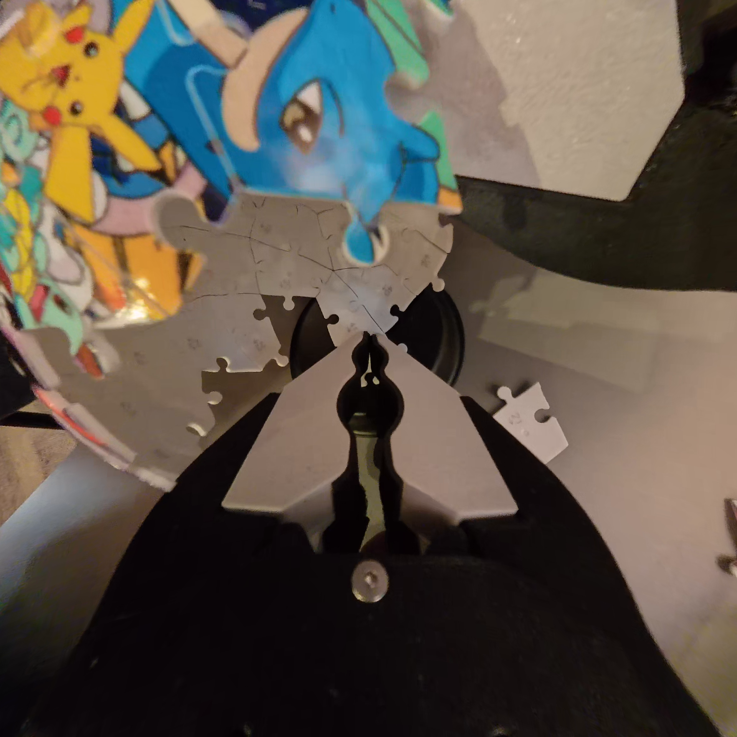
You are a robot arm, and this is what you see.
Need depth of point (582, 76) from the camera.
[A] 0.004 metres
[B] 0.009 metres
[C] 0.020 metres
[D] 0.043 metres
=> D
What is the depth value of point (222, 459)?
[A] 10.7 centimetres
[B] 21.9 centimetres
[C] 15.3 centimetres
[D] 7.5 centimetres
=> D
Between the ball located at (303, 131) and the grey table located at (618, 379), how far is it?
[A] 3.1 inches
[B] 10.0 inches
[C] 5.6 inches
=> C
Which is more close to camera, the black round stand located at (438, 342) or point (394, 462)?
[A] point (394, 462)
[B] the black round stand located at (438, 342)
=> A
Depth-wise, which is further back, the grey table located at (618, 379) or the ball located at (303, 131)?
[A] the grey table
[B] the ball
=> A
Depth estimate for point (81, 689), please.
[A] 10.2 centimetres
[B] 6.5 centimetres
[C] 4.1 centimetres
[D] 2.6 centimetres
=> C
